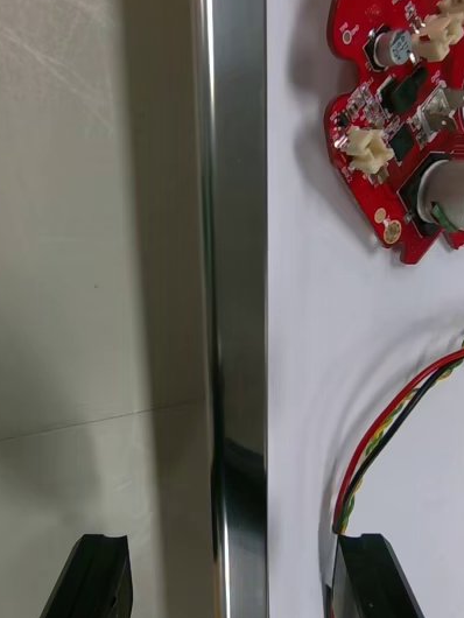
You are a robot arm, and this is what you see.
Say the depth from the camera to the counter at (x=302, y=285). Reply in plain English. From the viewpoint of this photo, the counter at (x=302, y=285) is 12.5 cm away.
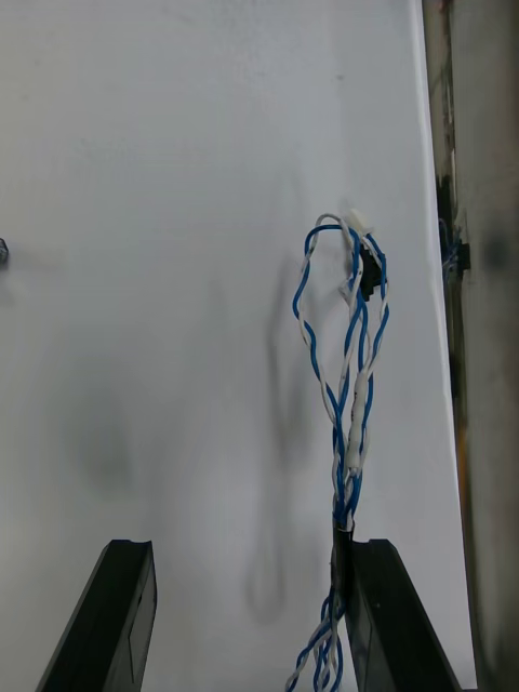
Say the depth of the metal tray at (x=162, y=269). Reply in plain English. From the viewpoint of this photo, the metal tray at (x=162, y=269) is 11.5 cm away.
